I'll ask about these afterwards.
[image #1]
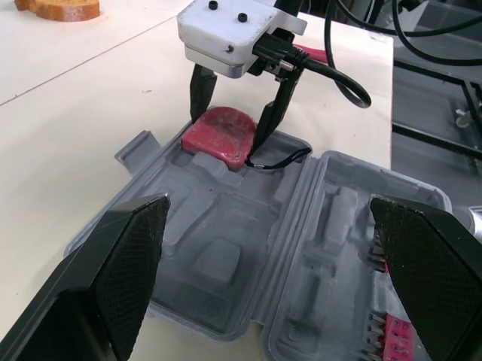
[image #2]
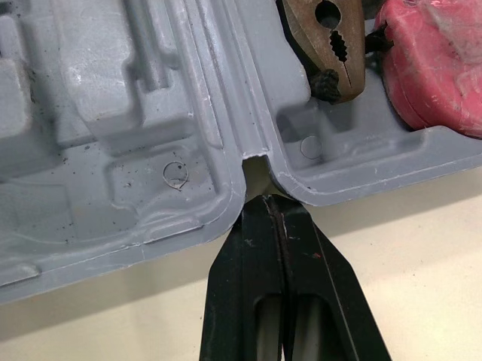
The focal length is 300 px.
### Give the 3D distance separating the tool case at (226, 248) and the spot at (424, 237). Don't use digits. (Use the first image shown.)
Fifteen centimetres

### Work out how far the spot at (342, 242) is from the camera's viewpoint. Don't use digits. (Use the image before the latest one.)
Twenty-two centimetres

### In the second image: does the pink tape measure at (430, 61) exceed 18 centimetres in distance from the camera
No

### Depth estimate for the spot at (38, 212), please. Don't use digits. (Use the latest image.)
Nine centimetres

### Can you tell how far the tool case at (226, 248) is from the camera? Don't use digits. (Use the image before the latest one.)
Twenty-one centimetres

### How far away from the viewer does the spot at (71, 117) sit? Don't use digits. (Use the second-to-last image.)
Thirty centimetres

